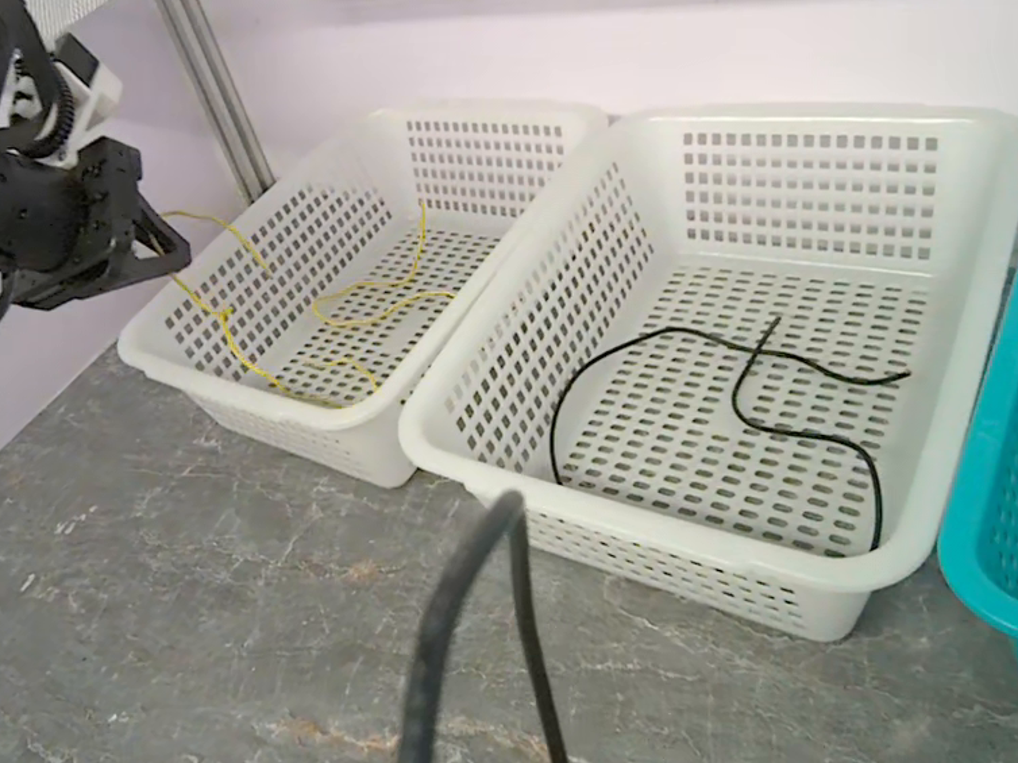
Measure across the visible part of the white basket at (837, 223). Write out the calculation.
True size ≈ 27.0 cm
Edges: (500, 262), (973, 395)
Apparent size = sqrt((973 - 500)^2 + (395 - 262)^2) = 491 px
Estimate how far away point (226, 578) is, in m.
0.614
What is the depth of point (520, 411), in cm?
57.8
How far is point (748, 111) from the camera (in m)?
0.634
